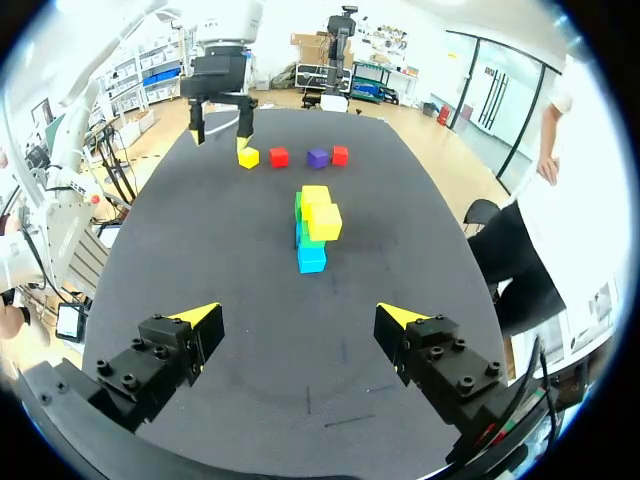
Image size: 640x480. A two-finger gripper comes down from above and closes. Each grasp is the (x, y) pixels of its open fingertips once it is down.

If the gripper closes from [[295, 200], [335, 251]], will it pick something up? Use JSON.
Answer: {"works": true}

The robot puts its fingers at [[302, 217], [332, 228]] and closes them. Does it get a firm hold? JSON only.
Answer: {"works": false, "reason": "too_narrow"}

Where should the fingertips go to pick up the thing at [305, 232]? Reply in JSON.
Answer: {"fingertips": [[297, 202], [339, 245]]}

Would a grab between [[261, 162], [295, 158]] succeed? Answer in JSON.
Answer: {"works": true}

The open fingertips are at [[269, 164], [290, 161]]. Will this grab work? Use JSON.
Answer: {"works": true}

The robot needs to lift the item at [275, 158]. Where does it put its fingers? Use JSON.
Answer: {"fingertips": [[265, 162], [291, 158]]}

